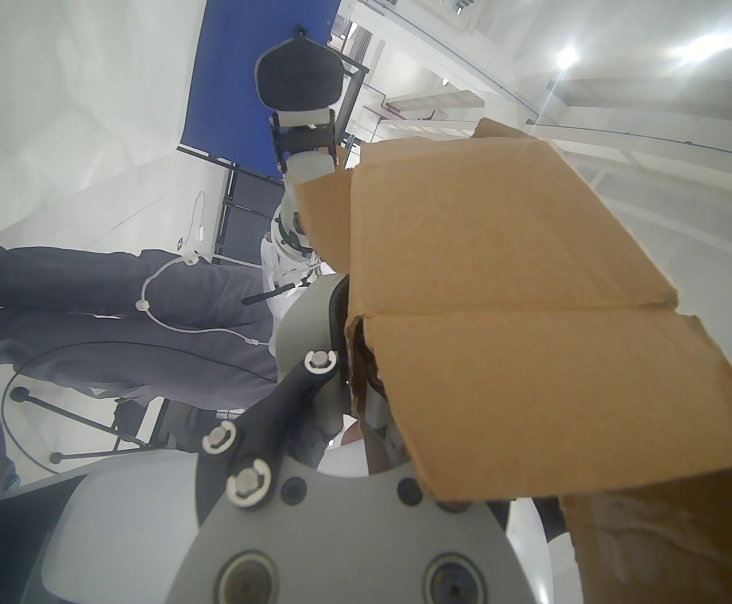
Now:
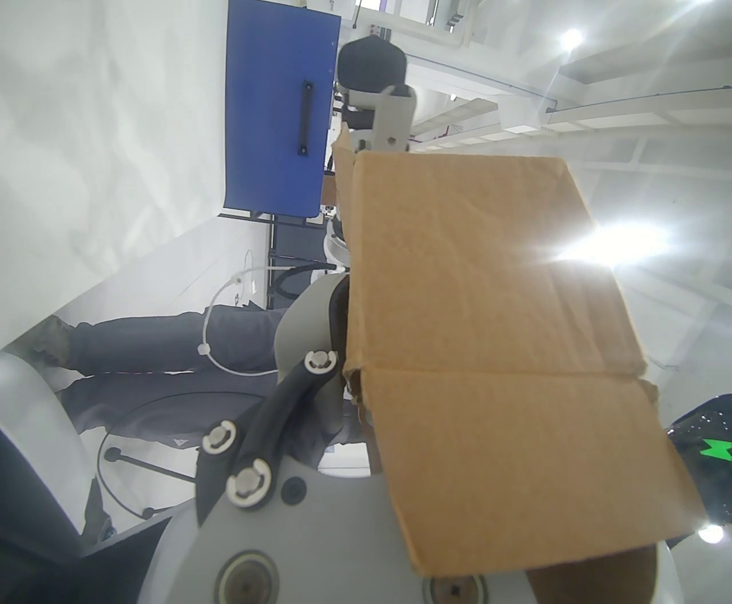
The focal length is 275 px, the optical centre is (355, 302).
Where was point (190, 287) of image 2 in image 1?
[127, 222]
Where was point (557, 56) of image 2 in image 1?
[550, 71]
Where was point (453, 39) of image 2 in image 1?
[458, 22]
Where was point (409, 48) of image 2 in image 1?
[413, 18]
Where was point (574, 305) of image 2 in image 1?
moved
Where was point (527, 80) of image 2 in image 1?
[517, 86]
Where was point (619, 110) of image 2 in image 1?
[590, 139]
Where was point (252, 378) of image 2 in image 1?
[188, 335]
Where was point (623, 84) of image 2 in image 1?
[600, 115]
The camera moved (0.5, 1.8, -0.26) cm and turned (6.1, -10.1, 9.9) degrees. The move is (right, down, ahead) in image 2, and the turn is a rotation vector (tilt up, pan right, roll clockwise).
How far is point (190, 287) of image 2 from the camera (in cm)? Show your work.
Same point in image 1: (127, 222)
Lens distortion: too large to triangulate
Depth ≈ 194.9 cm
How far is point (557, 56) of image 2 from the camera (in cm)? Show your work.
Same point in image 1: (550, 71)
Lens distortion: too large to triangulate
Depth ≈ 432.9 cm
